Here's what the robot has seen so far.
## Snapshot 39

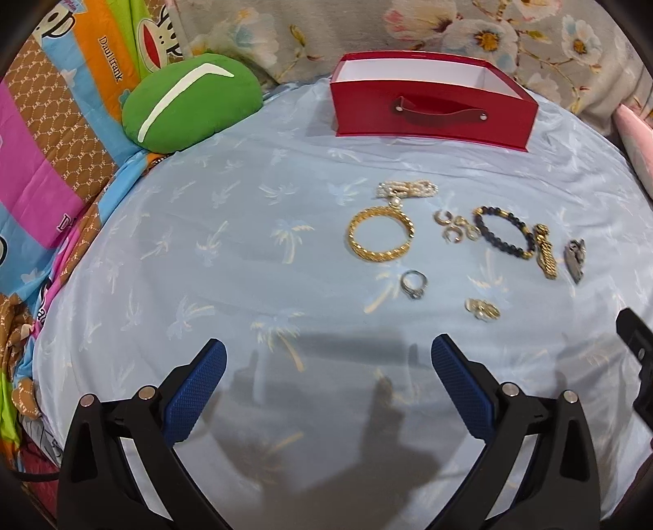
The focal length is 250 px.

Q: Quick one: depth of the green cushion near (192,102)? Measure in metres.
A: That's 0.419 meters.
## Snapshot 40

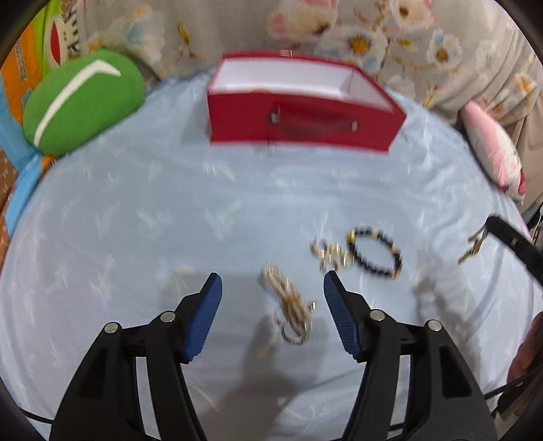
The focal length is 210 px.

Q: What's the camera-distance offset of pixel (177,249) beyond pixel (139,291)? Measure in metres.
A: My estimate is 0.033 meters.
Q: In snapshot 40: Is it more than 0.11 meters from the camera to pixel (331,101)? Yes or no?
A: yes
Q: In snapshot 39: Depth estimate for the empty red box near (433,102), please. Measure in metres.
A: 0.276 meters.
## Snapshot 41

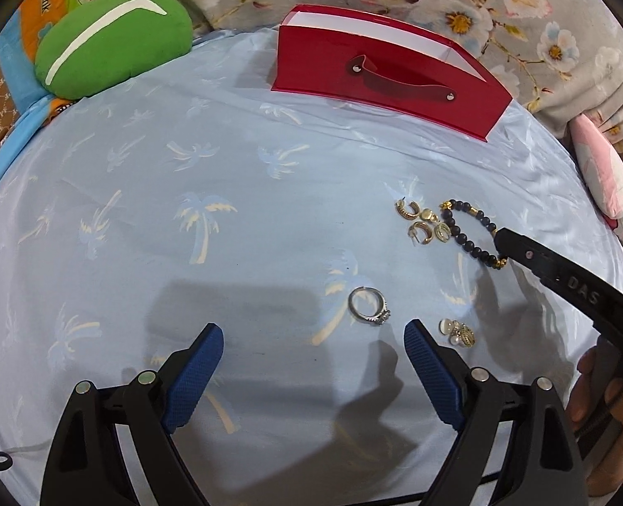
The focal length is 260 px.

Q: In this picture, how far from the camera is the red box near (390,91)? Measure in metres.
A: About 0.249 meters from the camera.
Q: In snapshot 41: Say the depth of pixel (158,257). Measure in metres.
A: Around 0.135 meters.
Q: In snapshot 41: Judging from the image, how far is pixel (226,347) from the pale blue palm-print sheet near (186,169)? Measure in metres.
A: Around 0.140 meters, point to point.
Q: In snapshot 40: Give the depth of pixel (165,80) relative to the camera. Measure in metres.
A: The depth is 0.449 meters.
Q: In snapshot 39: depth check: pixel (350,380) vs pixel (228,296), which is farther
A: I'd go with pixel (228,296).
